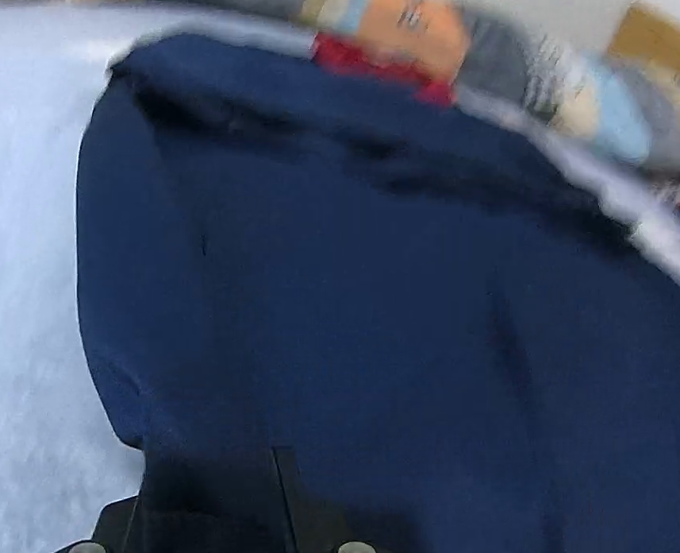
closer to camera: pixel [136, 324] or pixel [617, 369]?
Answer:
pixel [136, 324]
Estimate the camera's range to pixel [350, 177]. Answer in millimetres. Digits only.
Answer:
294
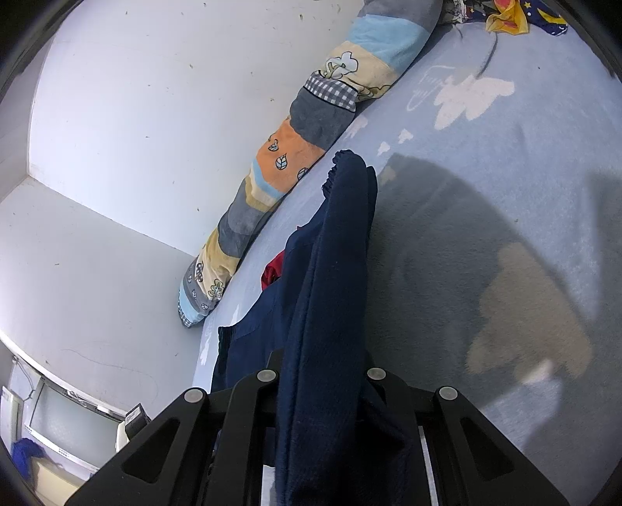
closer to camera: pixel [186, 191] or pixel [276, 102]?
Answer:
pixel [276, 102]
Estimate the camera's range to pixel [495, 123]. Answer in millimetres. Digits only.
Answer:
149
